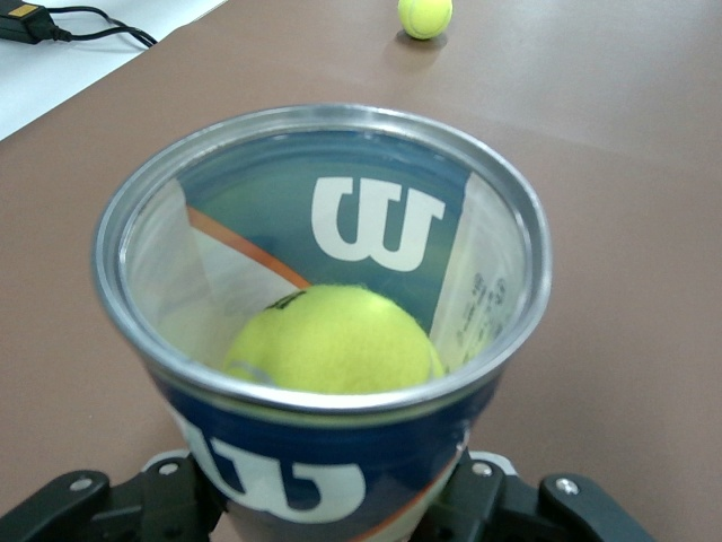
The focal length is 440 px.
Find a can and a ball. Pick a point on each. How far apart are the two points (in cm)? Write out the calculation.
Can: at (274, 202), depth ≈ 13.3 cm
Ball: at (329, 338), depth ≈ 14.3 cm
Difference across the image ≈ 4.6 cm
Depth difference = 14.3 − 13.3 = 1.0 cm
Total distance = √(difference across the image² + depth difference²) = √(4.6² + 1.0²) = 4.7 cm
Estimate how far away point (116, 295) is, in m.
0.08
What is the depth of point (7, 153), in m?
0.40
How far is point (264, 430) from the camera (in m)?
0.07
